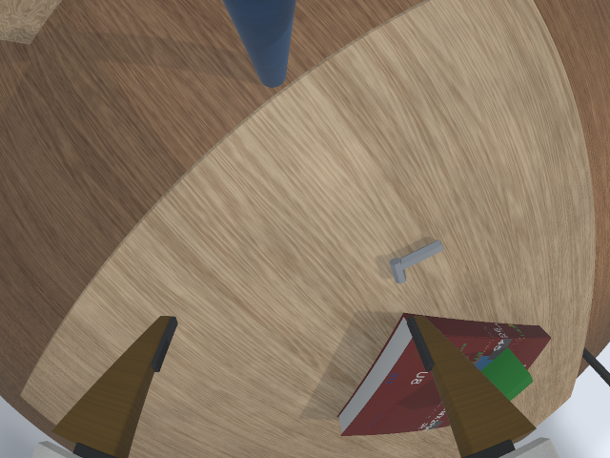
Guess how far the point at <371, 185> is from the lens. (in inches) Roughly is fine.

7 inches

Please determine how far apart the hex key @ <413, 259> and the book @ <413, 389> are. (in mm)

143 millimetres

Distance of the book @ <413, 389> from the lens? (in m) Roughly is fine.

0.23 metres

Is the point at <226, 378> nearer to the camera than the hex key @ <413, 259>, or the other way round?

the hex key @ <413, 259>

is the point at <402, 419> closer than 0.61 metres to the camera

yes

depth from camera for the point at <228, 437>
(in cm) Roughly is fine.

29 centimetres

